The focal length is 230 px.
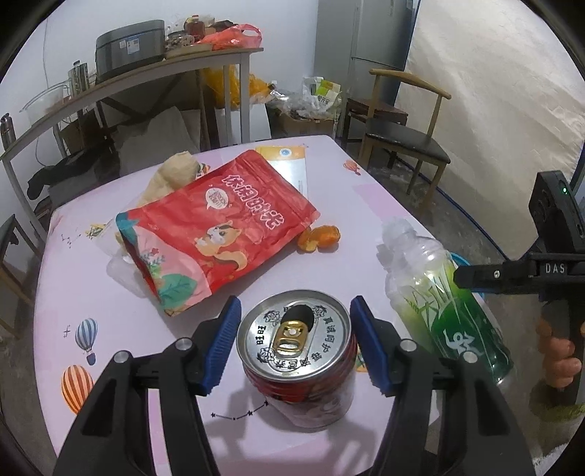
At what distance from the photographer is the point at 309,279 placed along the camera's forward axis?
0.244 metres

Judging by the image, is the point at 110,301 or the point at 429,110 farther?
the point at 429,110

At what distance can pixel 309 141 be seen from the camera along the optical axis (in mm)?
483

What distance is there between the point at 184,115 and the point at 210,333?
54.20 inches

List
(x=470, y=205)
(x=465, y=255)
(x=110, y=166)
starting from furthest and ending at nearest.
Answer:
(x=470, y=205), (x=465, y=255), (x=110, y=166)

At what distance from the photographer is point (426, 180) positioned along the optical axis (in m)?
1.397

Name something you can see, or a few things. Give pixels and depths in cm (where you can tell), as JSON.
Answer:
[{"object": "red drink can", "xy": [298, 361], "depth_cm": 8.9}, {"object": "cooker", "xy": [129, 44]}, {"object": "wooden chair", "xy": [402, 135], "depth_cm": 84.7}, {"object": "red snack bag", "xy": [215, 229], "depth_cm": 24.0}, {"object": "pink table", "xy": [109, 329], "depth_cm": 17.8}]

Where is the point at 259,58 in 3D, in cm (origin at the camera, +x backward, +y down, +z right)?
(-141.5, -162.6, -29.2)

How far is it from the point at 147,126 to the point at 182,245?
119.1 centimetres

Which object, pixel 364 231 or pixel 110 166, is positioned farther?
pixel 110 166

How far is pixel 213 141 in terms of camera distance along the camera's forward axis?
134.8 cm

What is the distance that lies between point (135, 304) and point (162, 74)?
2.273ft

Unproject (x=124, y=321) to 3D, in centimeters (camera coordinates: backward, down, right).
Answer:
(-18.8, 8.3, -18.8)

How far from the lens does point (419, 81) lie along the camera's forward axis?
2.541ft

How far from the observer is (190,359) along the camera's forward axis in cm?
6.8

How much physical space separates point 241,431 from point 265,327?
0.117 meters

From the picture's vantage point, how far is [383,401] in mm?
152

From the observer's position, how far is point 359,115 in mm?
1195
